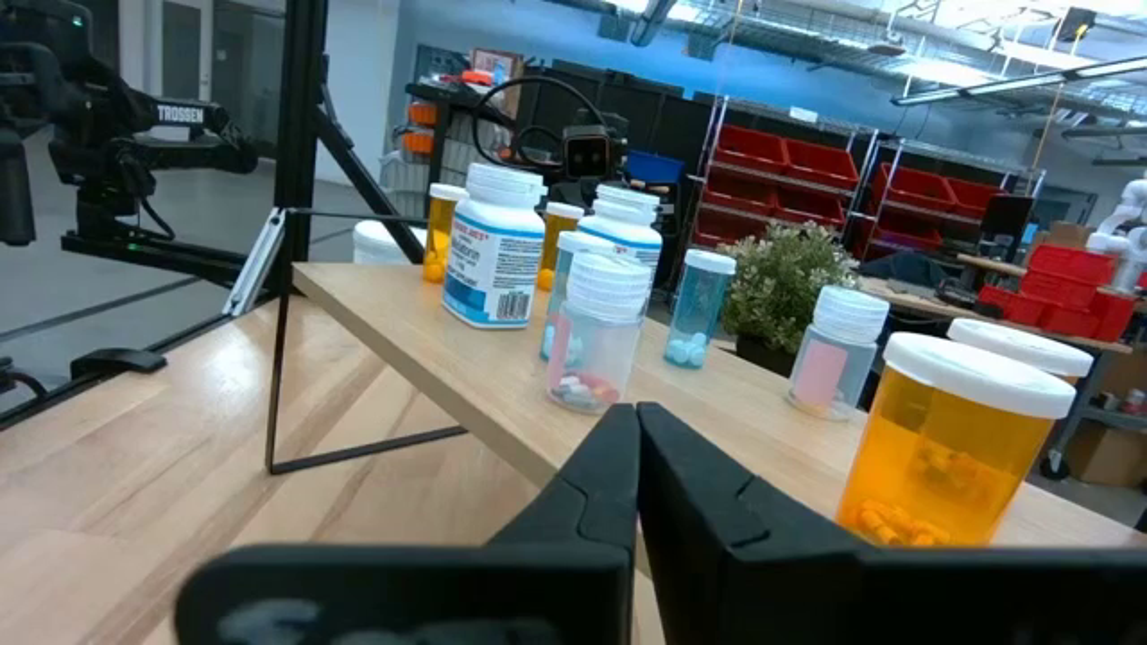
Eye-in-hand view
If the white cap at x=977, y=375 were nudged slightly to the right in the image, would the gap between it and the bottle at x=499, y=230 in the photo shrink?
no
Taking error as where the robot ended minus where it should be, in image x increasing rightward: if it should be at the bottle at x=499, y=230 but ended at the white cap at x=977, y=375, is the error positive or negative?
positive
